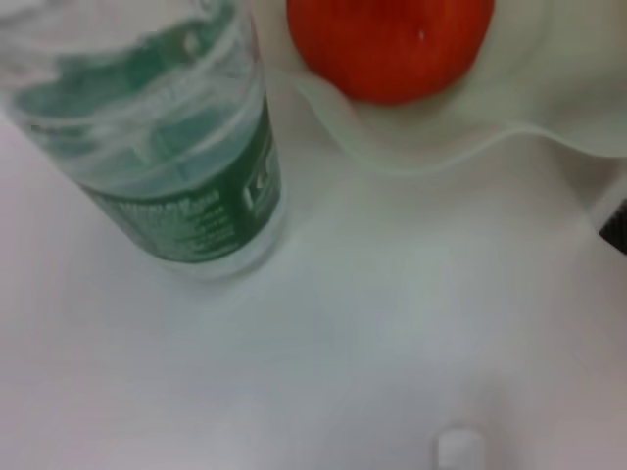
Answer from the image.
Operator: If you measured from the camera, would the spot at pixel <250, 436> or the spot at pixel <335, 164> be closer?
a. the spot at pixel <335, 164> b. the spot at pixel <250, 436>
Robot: b.
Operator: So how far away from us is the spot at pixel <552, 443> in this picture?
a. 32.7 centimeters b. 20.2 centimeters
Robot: b.
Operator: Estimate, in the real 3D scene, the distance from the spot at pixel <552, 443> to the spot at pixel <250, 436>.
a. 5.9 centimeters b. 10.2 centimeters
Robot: b.
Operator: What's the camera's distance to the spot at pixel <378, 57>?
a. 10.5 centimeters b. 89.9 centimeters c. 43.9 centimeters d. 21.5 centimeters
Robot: d.
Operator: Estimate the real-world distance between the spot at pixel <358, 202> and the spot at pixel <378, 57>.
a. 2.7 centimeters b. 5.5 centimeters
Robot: b.
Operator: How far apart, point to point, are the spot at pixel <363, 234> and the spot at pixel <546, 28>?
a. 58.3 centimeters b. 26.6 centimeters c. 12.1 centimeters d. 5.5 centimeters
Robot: c.
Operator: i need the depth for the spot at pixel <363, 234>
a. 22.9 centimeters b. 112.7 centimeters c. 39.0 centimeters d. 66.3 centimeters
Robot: a.
